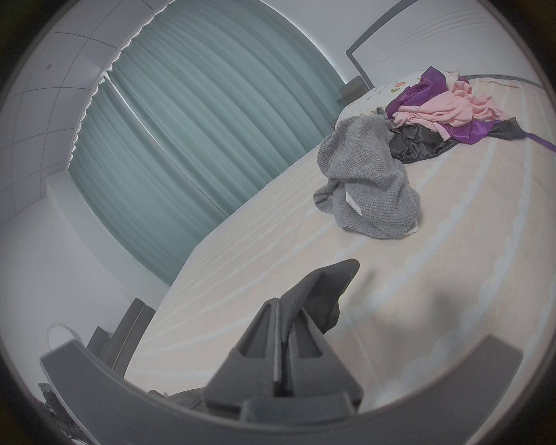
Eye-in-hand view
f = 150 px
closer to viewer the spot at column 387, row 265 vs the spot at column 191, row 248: spot at column 387, row 265
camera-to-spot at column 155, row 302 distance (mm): 1609
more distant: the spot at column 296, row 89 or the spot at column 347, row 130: spot at column 296, row 89
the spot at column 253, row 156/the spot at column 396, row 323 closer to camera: spot at column 396, row 323
